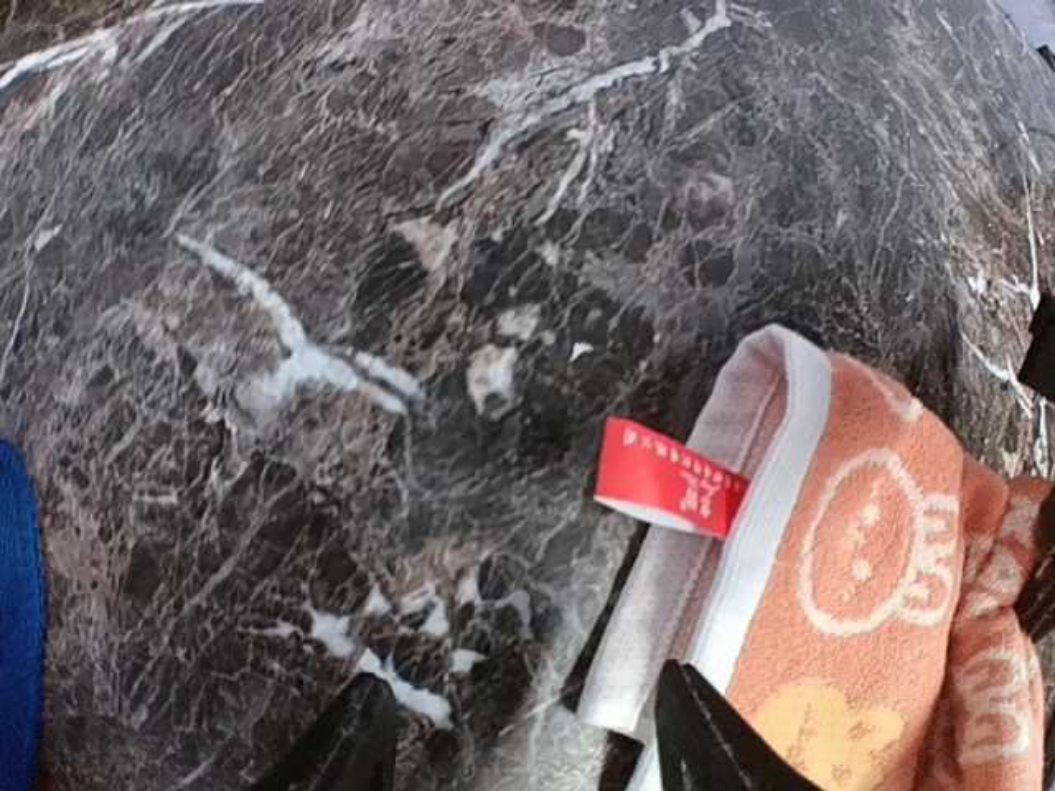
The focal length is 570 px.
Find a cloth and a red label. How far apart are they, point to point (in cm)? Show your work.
Cloth: at (848, 617), depth ≈ 11.9 cm
Red label: at (653, 478), depth ≈ 11.5 cm
Difference across the image ≈ 6.8 cm
Depth difference = 11.9 - 11.5 = 0.4 cm
Distance = sqrt(difference across the image^2 + depth difference^2) = sqrt(6.8^2 + 0.4^2) = 6.8 cm
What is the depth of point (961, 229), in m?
0.191
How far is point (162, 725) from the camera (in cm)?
9.5
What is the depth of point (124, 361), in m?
0.107
